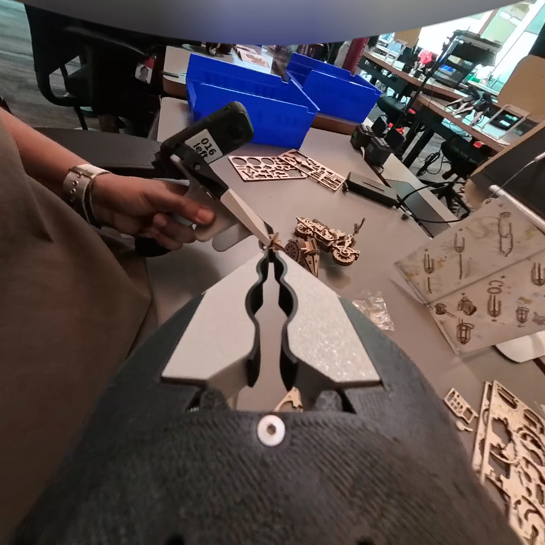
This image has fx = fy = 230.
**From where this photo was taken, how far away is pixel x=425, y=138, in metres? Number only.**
2.096

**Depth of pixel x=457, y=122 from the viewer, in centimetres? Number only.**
155.8

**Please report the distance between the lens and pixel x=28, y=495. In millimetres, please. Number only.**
124

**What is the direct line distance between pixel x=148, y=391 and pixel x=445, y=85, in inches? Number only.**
129.9

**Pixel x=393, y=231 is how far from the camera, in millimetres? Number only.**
504

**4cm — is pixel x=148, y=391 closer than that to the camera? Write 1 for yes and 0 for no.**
0

